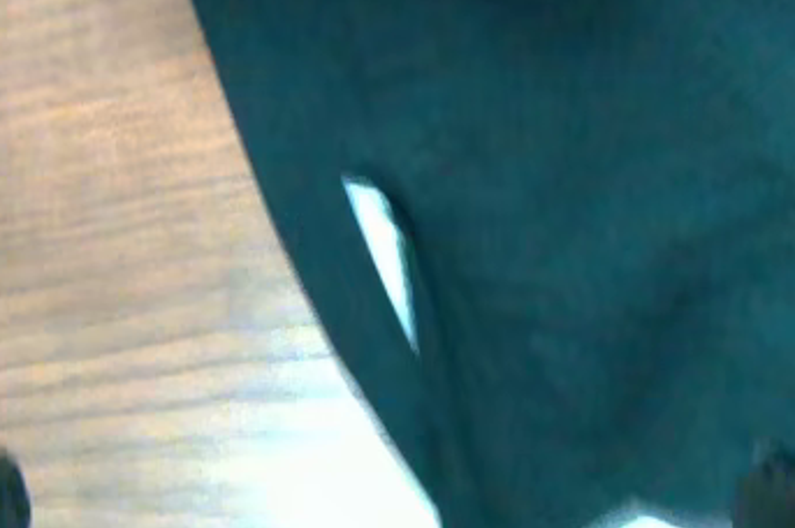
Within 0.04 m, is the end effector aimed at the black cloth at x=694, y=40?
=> no
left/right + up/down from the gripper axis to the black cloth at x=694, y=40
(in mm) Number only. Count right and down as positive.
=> 85, -27
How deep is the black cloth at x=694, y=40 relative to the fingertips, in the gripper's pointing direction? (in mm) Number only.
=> 134
